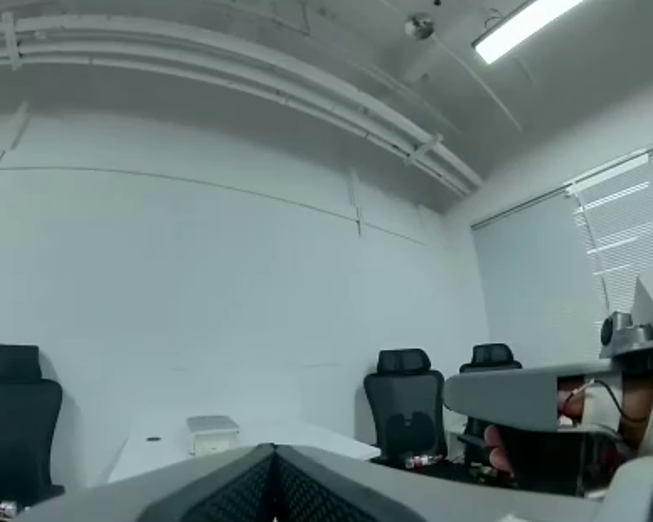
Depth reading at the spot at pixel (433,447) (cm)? 131
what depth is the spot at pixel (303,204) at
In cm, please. 192
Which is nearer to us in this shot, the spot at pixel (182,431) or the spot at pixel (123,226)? spot at pixel (182,431)
